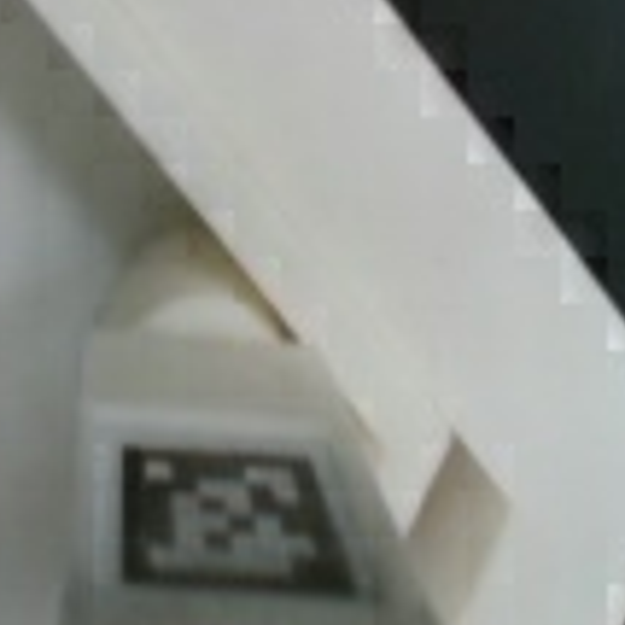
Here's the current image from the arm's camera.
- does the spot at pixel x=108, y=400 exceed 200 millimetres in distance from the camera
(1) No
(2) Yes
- 1
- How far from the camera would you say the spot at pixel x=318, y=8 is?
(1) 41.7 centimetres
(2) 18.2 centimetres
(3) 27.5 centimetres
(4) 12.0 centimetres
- 4
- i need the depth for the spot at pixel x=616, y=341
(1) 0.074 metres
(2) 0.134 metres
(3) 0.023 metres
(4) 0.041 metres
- 2
